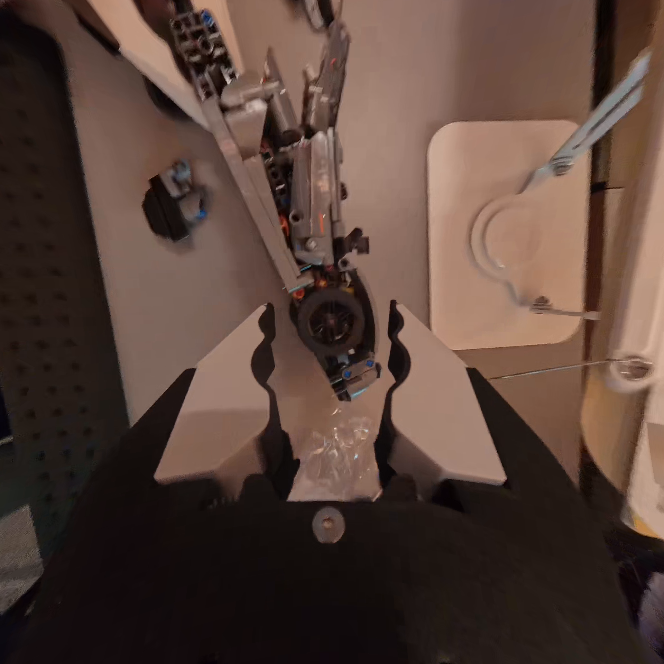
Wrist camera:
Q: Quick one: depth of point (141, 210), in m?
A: Around 0.265 m
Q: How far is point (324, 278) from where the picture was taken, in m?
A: Around 0.176 m
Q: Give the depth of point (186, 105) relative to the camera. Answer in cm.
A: Around 18.4 cm
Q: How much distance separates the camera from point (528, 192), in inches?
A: Around 11.2 in
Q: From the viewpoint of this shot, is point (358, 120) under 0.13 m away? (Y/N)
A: N
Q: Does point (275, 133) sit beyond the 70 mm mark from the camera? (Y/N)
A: Y
